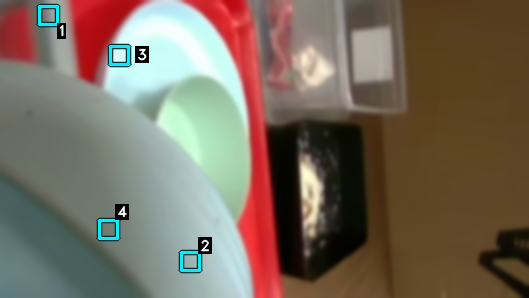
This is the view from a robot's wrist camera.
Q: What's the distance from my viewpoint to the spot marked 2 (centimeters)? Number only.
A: 7
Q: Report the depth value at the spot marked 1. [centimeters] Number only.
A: 17
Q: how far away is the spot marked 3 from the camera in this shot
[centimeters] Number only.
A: 32
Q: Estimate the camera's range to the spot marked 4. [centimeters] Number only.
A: 6
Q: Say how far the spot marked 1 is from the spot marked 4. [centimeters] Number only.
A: 13
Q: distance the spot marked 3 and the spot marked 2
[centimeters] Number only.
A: 27
